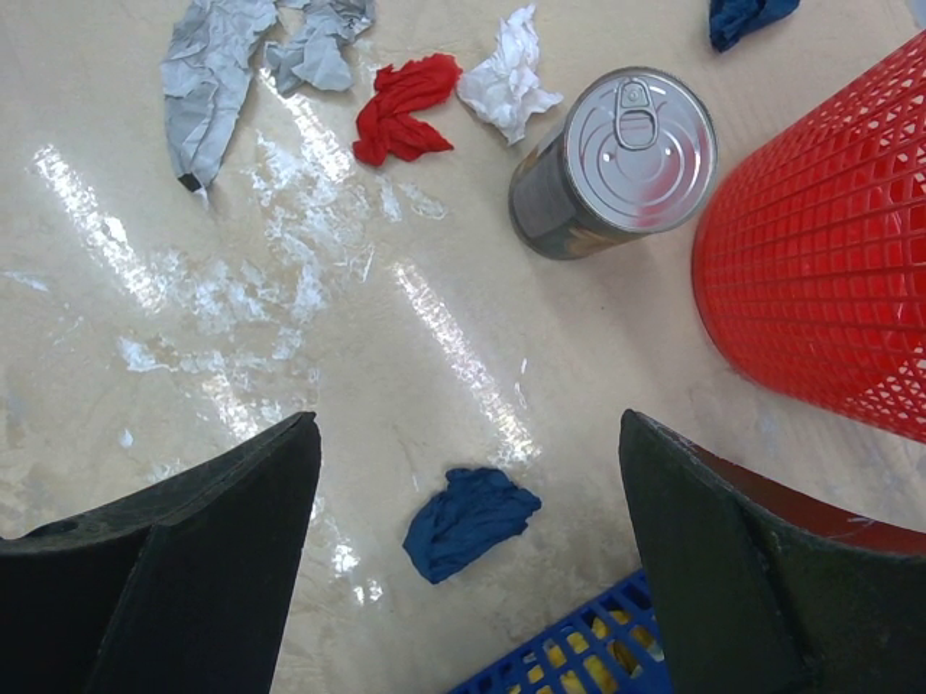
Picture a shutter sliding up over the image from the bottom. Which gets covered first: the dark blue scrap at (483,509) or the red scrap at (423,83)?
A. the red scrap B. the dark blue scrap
B.
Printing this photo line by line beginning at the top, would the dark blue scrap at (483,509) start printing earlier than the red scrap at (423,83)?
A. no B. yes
A.
